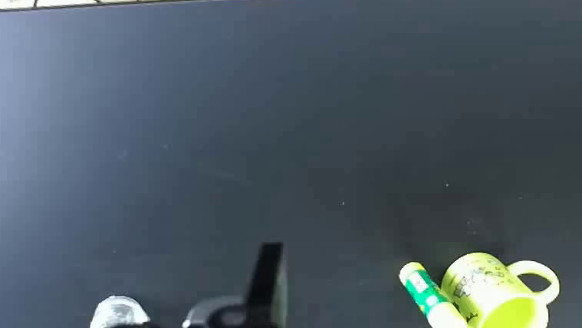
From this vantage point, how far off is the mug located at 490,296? about 0.583m
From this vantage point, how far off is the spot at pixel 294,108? about 0.552m
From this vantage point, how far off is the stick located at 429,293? about 0.597m
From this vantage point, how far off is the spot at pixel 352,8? about 0.529m
